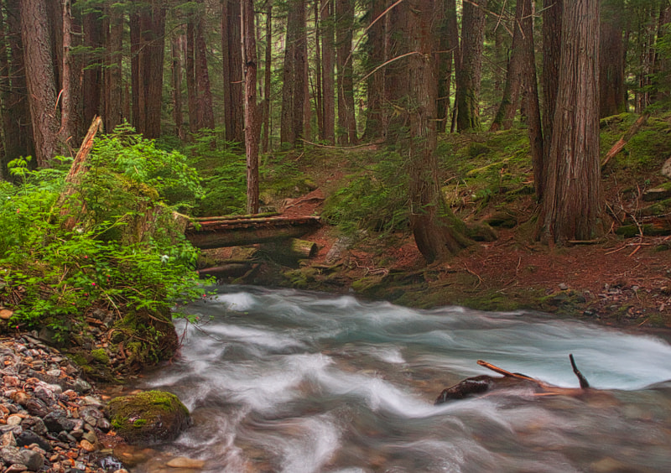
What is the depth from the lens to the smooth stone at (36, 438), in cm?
311.5
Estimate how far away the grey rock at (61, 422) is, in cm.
341.4
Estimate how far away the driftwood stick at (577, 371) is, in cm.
502.7
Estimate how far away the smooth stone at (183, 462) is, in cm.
375.8
